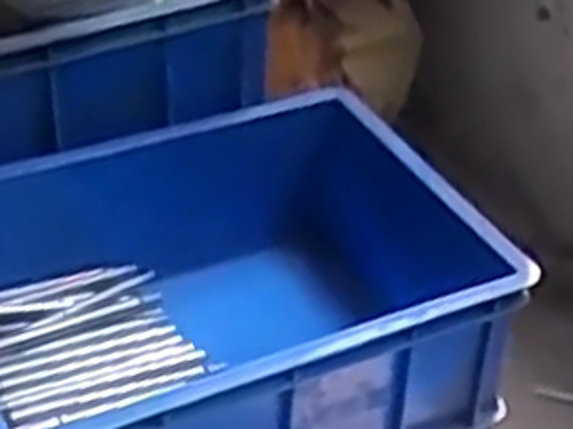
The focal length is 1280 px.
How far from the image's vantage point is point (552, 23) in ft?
4.36

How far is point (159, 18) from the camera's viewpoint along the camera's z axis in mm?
979

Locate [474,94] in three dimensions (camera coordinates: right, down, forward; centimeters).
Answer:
(21.4, -13.6, 146.2)

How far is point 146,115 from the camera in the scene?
3.344 feet

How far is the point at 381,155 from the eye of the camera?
109.5 centimetres

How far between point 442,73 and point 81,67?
59.8 centimetres

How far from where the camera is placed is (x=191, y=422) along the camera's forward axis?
80.8cm

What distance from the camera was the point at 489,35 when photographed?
1391mm

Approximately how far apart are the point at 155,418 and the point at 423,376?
0.22 metres

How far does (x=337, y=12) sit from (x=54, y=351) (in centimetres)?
50.3

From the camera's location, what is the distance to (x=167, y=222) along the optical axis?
1073mm

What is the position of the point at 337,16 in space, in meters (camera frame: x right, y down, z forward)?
(0.051, -0.198, 1.298)

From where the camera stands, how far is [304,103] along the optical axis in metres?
1.06

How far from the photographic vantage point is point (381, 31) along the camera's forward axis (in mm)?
1330

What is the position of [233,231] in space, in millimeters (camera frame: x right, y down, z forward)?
(-45, 15, 1106)
